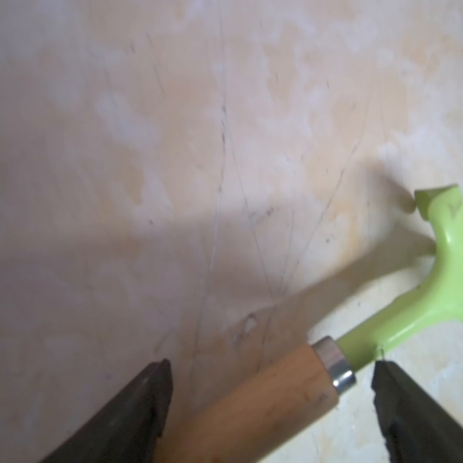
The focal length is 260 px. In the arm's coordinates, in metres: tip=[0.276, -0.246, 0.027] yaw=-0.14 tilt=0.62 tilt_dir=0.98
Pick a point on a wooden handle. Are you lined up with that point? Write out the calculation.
Wooden handle: pixel (267, 406)
Where the gripper would land if it went straight down: (270, 376)
Gap right in the image ≈ -0.003 m
Gap up in the image ≈ -0.007 m
Image right, in the arm's axes = (cos(yaw), sin(yaw)) = (cos(-0.14), sin(-0.14)) = (0.990, -0.140)
Image up, in the arm's axes = (-sin(yaw), cos(yaw)) = (0.140, 0.990)
Move = gap right × image right + gap up × image up = -0.003 × (0.990, -0.140) + (-0.007) × (0.140, 0.990) = (-0.004, -0.007) m
Goal = tip + move = (0.276, -0.246) + (-0.004, -0.007) = (0.272, -0.253) m
Distance to move = √((-0.004)² + (-0.007)²) = 0.008 m
Lined up (within 0.02 m)? 0.008 < 0.02, so yes
